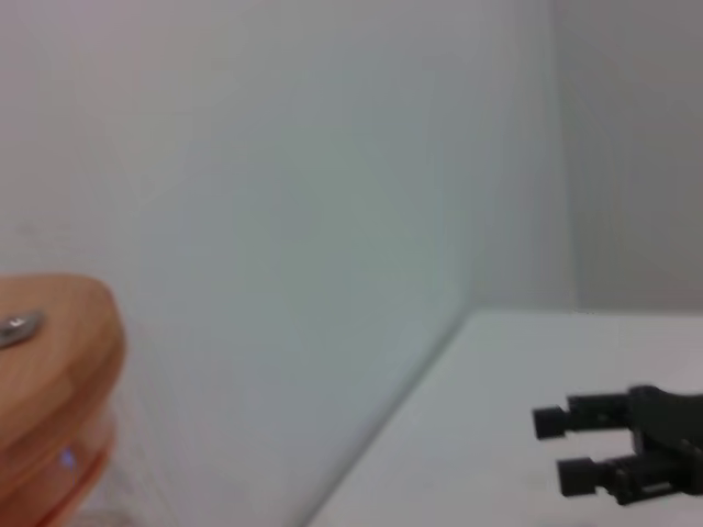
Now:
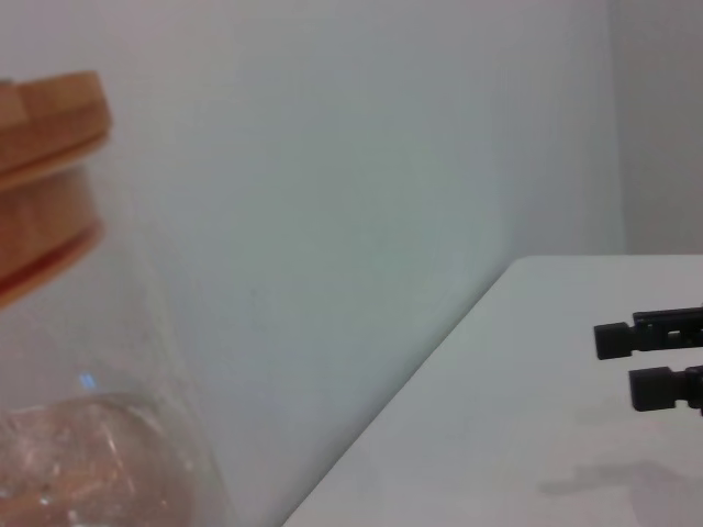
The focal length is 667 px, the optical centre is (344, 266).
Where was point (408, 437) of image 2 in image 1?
[367, 502]
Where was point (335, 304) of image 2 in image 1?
[299, 377]
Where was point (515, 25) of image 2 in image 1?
[466, 100]
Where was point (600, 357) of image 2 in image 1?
[538, 436]
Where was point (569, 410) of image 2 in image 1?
[515, 474]
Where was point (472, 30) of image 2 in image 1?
[426, 109]
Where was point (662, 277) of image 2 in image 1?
[602, 337]
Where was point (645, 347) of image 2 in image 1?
[576, 427]
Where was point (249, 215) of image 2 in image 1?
[220, 304]
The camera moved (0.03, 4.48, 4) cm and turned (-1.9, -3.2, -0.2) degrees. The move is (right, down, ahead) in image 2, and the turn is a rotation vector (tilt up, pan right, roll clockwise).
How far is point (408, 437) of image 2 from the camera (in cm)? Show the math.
Match in image 1: (367, 502)
Lens distortion: small
Corrected for the turn = (367, 502) rotated by (1.9, 3.2, 0.2) degrees = (403, 478)
Parallax in y = 478 - 437 = 41 px
Pixels from centre = 478 - 266 = 212 px
Depth = (focal length * move down - pixels from centre * move ahead) / parallax = (667 * 4.48 - 212 * 4) / 41 = (2988.16 - 848) / 41 = 2140.16 / 41 = 52.2 cm
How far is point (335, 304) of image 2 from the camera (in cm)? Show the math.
Match in image 1: (299, 377)
Lens distortion: small
Corrected for the turn = (299, 377) rotated by (1.9, 3.2, 0.2) degrees = (336, 354)
Parallax in y = 354 - 304 = 50 px
Pixels from centre = 354 - 266 = 88 px
Depth = (focal length * move down - pixels from centre * move ahead) / parallax = (667 * 4.48 - 88 * 4) / 50 = (2988.16 - 352) / 50 = 2636.16 / 50 = 52.7 cm
